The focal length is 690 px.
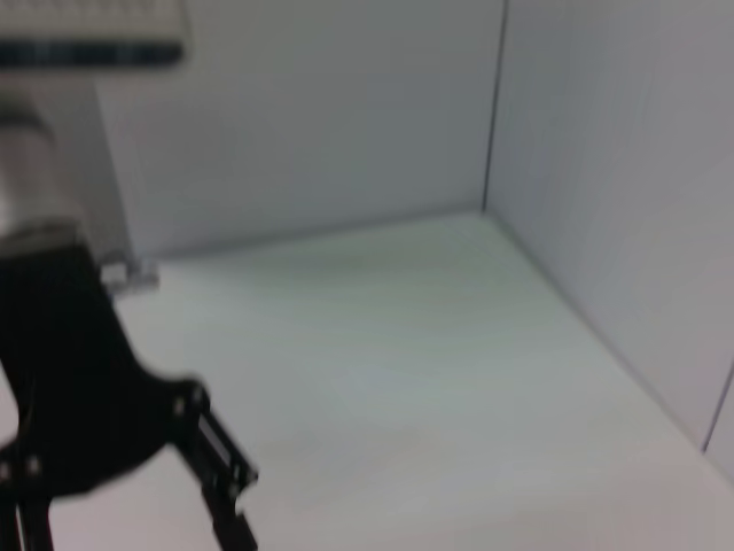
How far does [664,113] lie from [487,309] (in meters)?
0.25

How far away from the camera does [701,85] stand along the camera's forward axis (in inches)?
17.58

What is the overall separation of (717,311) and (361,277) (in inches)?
13.82

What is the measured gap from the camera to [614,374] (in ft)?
1.91

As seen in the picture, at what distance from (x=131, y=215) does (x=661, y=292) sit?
51.2cm

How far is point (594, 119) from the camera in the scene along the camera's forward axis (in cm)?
56.7

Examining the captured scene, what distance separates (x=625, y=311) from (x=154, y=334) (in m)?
0.42

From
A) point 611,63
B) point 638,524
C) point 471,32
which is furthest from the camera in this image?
point 471,32

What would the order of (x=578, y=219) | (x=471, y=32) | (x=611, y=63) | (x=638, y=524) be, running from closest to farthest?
(x=638, y=524)
(x=611, y=63)
(x=578, y=219)
(x=471, y=32)

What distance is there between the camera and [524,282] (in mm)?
704

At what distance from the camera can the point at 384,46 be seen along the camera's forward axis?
69.1cm

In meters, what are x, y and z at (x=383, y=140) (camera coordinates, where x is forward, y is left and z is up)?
(0.747, -0.010, 0.147)

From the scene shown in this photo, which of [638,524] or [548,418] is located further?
[548,418]

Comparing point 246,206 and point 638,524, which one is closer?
point 638,524

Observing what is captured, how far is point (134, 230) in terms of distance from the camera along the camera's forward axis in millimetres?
733

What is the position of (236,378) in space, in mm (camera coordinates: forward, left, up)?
(591, 117, -86)

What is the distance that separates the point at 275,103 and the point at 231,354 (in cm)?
25.6

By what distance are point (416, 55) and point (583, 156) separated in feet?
0.70

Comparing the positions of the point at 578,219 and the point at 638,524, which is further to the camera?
the point at 578,219

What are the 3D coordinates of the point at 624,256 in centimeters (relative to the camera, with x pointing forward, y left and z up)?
(56.1, -20.1, 1.7)

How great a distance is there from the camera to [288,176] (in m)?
0.74

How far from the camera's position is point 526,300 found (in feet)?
2.23

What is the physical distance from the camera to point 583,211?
0.61 meters
